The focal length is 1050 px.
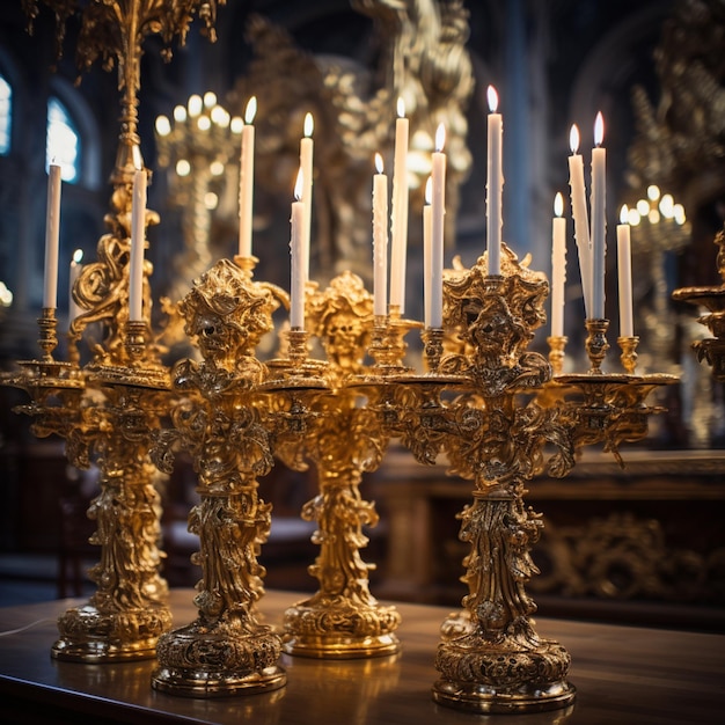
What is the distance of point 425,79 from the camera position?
687cm

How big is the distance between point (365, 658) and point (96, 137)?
8.64m

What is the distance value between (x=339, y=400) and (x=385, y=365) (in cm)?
35

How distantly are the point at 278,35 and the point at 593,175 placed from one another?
21.9 ft

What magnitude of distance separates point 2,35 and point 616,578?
724cm

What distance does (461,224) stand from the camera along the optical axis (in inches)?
321

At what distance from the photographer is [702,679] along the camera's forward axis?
1774 mm

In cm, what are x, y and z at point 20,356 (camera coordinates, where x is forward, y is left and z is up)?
(906, 296, 6)

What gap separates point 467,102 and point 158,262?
141 inches

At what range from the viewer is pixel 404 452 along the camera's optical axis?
561 centimetres

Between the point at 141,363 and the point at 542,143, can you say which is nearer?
the point at 141,363

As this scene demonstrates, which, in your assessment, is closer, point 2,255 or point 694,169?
point 694,169

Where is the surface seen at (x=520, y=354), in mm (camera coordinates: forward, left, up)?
(1771, -268, 13)

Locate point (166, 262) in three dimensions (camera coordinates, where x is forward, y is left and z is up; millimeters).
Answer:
(9789, 1837, 937)

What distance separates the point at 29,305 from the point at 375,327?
7915 mm

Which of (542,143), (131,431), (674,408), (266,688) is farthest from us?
(542,143)

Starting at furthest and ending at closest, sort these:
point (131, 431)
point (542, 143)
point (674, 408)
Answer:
point (542, 143), point (674, 408), point (131, 431)

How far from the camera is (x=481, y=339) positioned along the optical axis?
1734mm

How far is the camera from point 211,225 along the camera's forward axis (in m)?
7.99

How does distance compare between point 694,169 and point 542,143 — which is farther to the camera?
point 542,143

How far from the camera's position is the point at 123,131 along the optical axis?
2391mm

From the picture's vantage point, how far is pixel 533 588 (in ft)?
14.8

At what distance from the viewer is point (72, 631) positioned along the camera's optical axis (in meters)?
2.06
